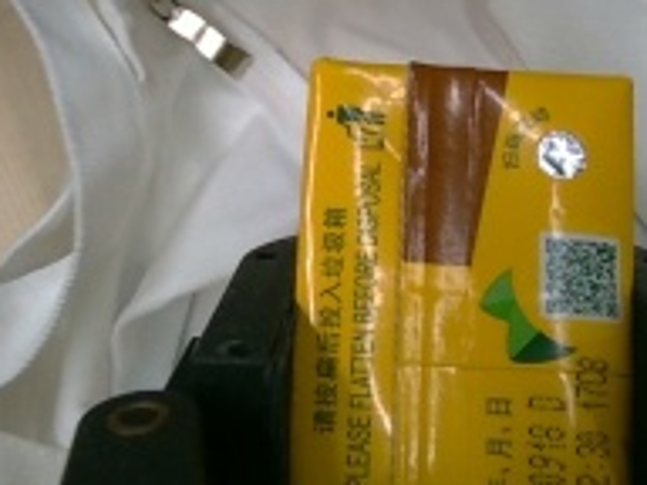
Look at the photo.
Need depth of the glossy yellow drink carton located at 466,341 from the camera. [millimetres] 82
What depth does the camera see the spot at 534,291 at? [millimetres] 82
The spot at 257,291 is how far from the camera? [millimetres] 85
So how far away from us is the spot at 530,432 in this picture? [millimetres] 79
